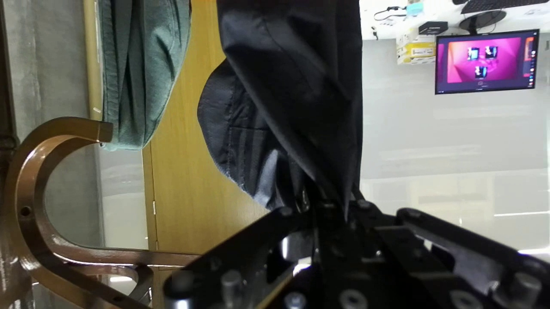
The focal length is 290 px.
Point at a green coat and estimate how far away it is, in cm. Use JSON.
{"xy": [142, 72], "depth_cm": 38.7}
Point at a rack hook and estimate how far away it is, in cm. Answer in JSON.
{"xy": [65, 128], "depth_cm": 26.1}
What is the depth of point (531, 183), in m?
2.282
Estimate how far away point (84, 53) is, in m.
2.068
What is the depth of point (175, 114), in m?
2.132
